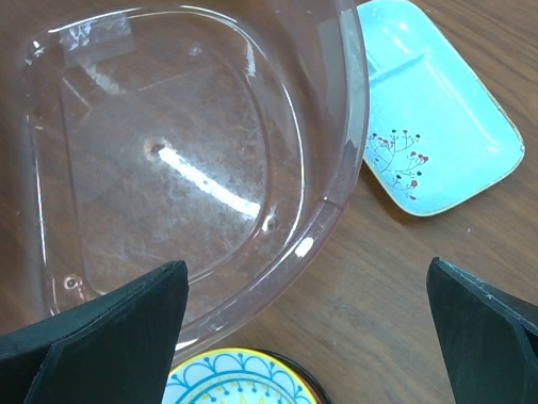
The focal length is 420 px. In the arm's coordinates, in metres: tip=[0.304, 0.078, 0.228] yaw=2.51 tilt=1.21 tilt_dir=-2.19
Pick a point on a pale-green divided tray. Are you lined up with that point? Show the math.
Pale-green divided tray: at (435, 116)
Where the gripper would land if lowered vertically: (314, 322)
Offset right in the picture ≈ 0.114 m
Offset up in the picture ≈ 0.188 m
Picture right, in the arm's axes = (cos(yaw), sin(yaw)) = (cos(2.51), sin(2.51)) = (-0.807, 0.590)
Picture up, in the arm's axes = (-sin(yaw), cos(yaw)) = (-0.590, -0.807)
Move = offset right · picture right + offset up · picture up = 0.114 · (-0.807, 0.590) + 0.188 · (-0.590, -0.807) = (-0.203, -0.084) m
New position = tip + move = (0.304, 0.078) + (-0.203, -0.084) = (0.101, -0.006) m
Distance to move = √((-0.203)² + (-0.084)²) = 0.220 m
Lined up (within 0.02 m)? 0.220 ≥ 0.02, so no
